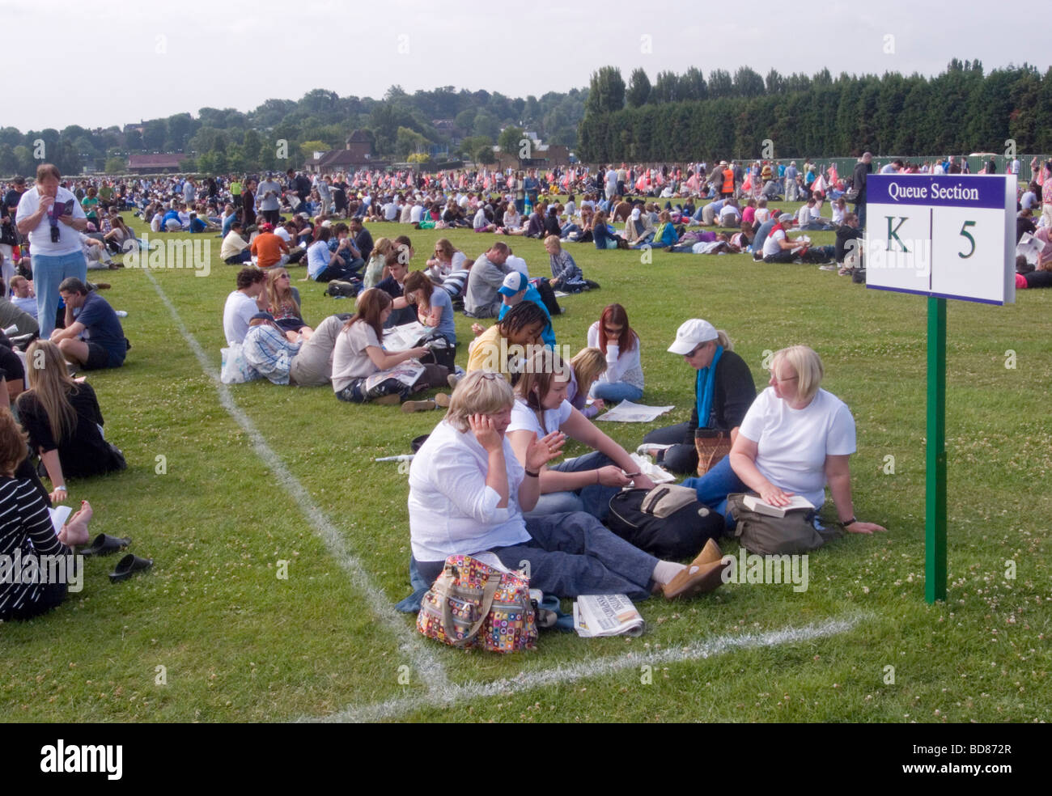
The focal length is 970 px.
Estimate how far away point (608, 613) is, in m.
5.008
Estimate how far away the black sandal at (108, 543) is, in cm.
626.2
